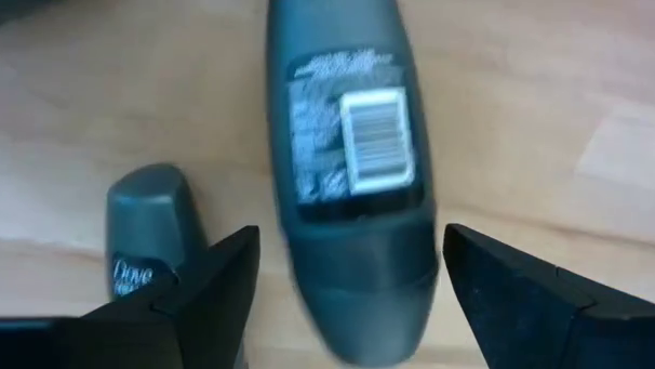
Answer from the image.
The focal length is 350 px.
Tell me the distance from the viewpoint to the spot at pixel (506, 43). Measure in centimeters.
10.3
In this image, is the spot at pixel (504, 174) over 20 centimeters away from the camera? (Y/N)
N
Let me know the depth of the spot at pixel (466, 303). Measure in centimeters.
9.5
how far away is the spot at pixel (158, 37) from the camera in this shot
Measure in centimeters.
10.0
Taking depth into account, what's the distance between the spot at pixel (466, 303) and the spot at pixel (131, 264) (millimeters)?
99
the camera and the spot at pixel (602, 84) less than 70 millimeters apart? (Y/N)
N
